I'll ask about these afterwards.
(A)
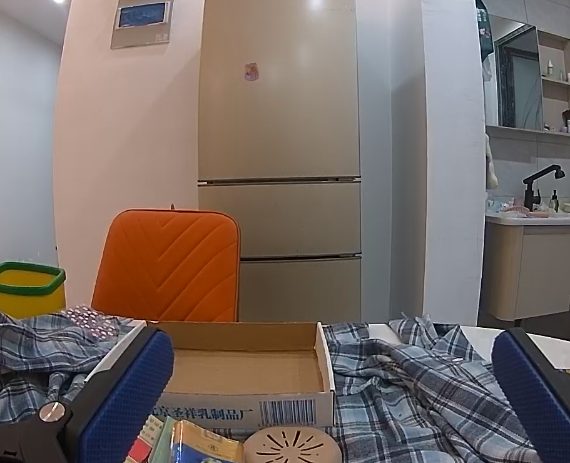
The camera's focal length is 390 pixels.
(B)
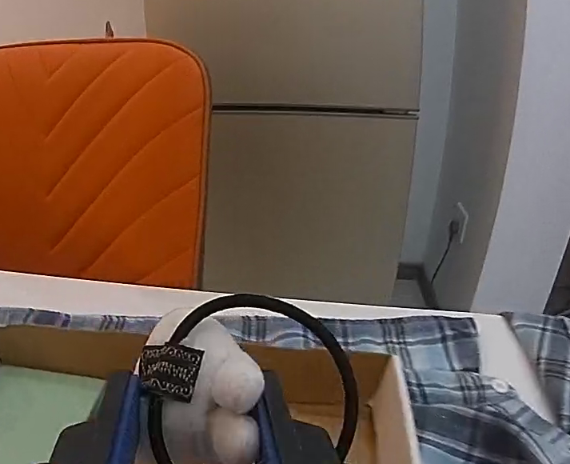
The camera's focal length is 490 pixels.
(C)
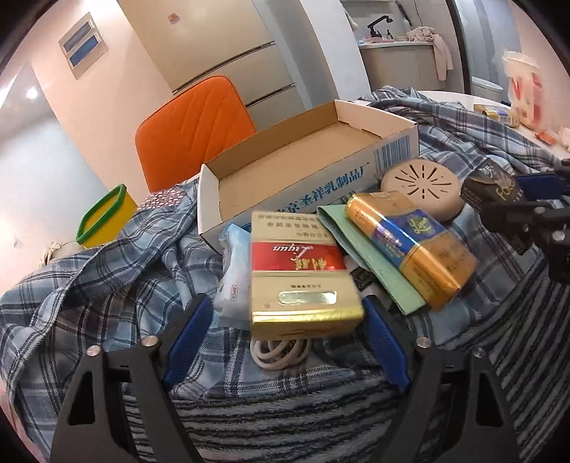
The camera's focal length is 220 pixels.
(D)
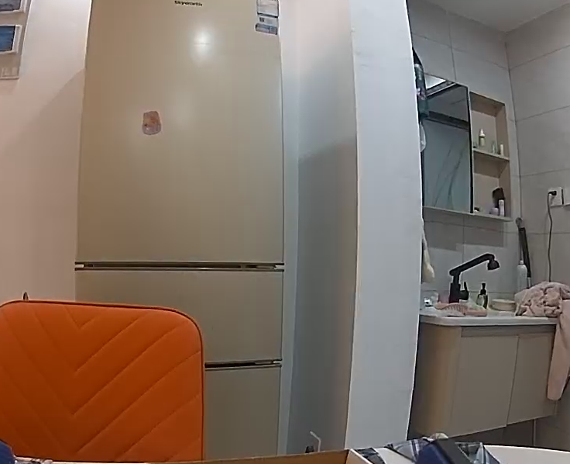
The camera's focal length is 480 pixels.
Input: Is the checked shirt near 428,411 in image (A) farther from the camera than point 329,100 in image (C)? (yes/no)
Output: No.
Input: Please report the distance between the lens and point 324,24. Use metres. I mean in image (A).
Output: 1.122 meters.
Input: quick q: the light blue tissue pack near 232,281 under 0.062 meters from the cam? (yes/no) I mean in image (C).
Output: No.
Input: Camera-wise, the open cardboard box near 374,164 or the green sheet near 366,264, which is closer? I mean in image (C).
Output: The green sheet.
